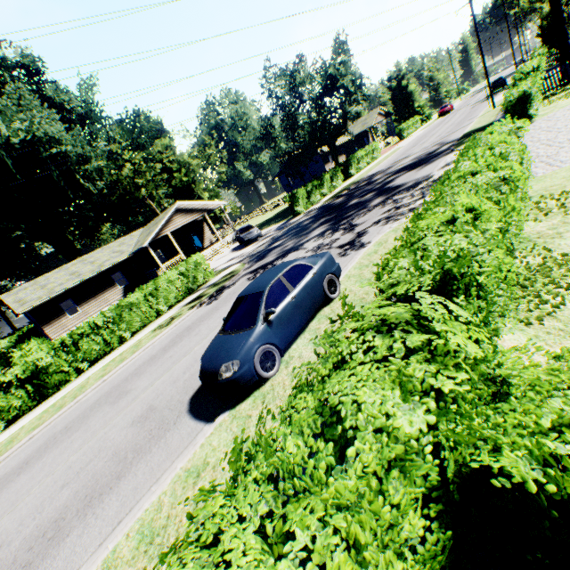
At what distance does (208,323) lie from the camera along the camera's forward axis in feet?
39.4

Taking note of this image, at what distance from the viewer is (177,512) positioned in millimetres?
4371

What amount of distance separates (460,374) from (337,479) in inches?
46.0

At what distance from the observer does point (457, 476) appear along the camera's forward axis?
2371 mm

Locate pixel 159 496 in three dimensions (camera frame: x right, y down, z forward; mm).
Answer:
(-2118, 3580, 4824)

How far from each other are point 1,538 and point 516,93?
83.8 feet

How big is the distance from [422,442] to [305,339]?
212 inches

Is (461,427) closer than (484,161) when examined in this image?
Yes

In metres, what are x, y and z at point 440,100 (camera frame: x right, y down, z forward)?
(39.09, -46.48, 71.69)

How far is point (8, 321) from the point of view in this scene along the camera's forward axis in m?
46.2

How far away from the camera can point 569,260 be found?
201 inches

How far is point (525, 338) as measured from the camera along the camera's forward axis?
13.9ft

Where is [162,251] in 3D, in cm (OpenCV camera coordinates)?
(-1422, -388, 3309)

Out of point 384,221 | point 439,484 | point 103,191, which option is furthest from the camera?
point 103,191

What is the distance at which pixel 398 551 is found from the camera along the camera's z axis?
178 centimetres

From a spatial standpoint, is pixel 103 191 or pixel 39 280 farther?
pixel 103 191

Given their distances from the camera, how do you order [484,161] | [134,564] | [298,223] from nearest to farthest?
[134,564], [484,161], [298,223]

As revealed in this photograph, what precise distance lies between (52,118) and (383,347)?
47560 mm

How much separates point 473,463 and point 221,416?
5.07 m

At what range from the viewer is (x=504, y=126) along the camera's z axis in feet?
25.7

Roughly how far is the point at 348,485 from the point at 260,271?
47.1 feet

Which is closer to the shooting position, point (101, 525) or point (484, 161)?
point (101, 525)

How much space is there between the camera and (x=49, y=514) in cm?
600
